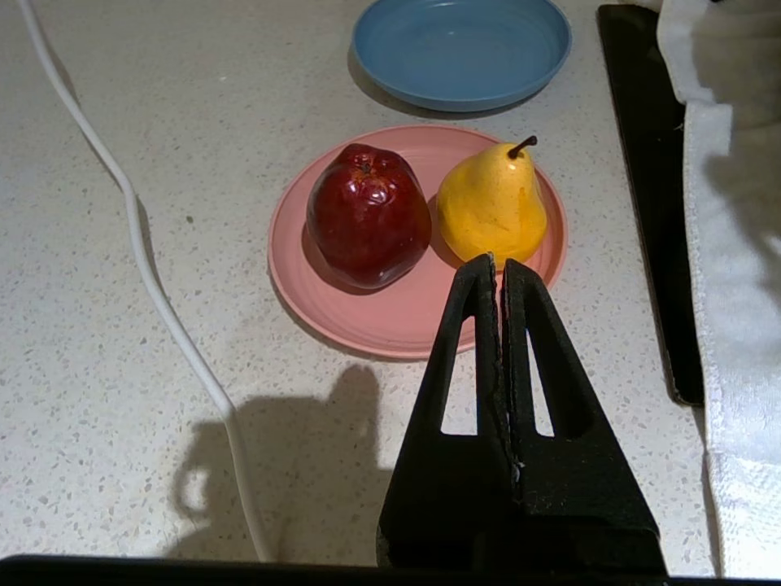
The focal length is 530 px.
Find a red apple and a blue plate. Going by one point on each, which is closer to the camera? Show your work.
Red apple: at (368, 220), depth ≈ 26.3 cm
Blue plate: at (461, 55), depth ≈ 45.2 cm
Depths: 26.3 < 45.2
Closer to the camera: red apple
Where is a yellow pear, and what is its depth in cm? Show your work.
Pixel: (487, 200)
Opposite edges: (437, 213), (541, 199)
Size in pixels = sqrt((541 - 437)^2 + (213 - 199)^2) = 105 px
Real size ≈ 5.8 cm
Depth = focal length * real size / size in pixels = 530 * 5.8 / 105 = 29.3 cm
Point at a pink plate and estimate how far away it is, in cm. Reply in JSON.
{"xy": [382, 322], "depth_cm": 30.2}
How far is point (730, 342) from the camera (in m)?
0.304
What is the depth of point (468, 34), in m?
0.471
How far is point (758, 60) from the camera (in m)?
0.436
